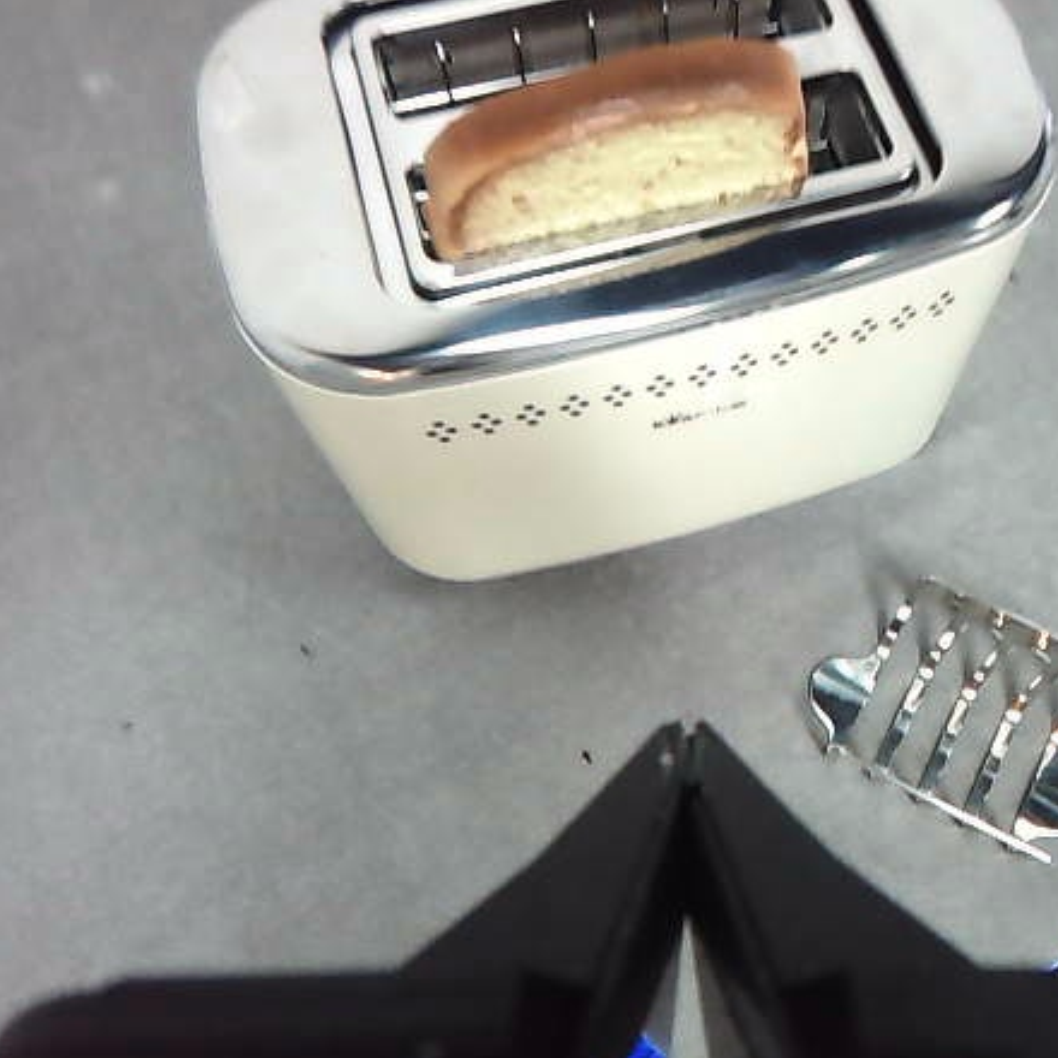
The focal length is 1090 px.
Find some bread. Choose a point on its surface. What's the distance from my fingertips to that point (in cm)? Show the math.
Where the fingertips would meet: pixel (683, 758), depth ≈ 13.3 cm
Bread: pixel (662, 133), depth ≈ 28.7 cm
Forward = object depth - fingertip depth = 28.7 - 13.3 = 15.4 cm
Right of the fingertips ≈ -0.6 cm
Down from the fingertips ≈ -13.3 cm
Total distance = √(forward² + right² + down²) = √(15.4² + (-0.6)² + (-13.3)²) = 20.4 cm
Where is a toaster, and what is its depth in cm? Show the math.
Location: (626, 390)
Edges: (234, 310), (1050, 147)
Span in the image = √((1050 - 234)² + (310 - 147)²) = 832 px
Actual span ≈ 23.6 cm
Distance = focal length × actual span / span in the image = 1090 × 23.6 / 832 = 30.9 cm
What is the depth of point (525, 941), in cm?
8.2
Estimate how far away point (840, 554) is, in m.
0.465
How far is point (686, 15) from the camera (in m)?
0.361
